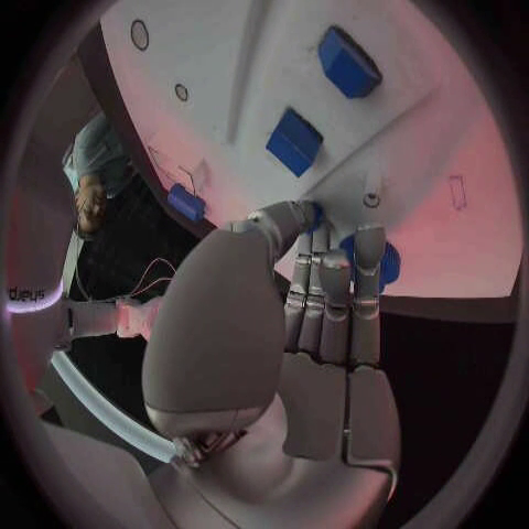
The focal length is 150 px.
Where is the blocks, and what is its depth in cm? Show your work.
Position in the image: (295, 142)
Opposite edges: (275, 125), (314, 160)
Size in pixels = √((314 - 275)² + (160 - 125)²) = 52 px
Real size ≈ 2.1 cm
Depth = focal length × real size / size in pixels = 150 × 2.1 / 52 = 6.1 cm
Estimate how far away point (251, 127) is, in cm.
8.1
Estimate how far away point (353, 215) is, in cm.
10.0
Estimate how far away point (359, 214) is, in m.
0.095
